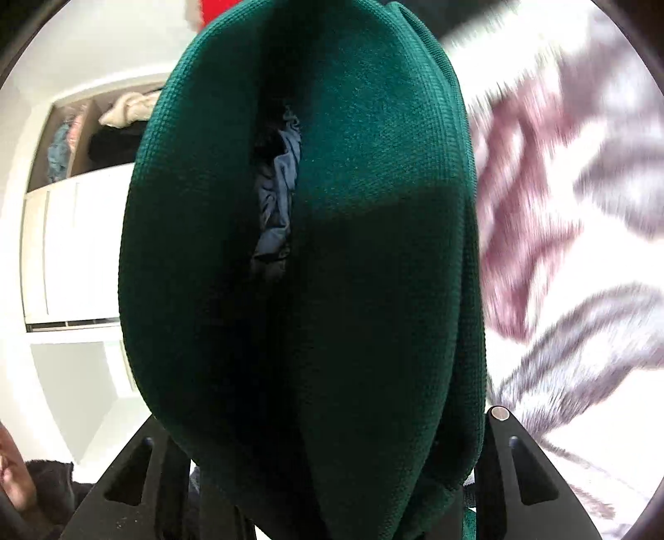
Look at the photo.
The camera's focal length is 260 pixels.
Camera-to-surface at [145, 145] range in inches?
1.7 in
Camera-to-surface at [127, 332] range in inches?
1.9 in
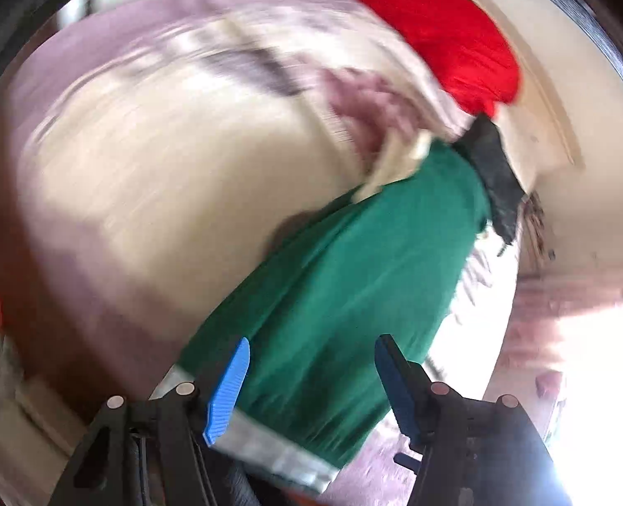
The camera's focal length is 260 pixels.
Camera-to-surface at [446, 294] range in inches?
13.3 in
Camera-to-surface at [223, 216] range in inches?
10.1 in
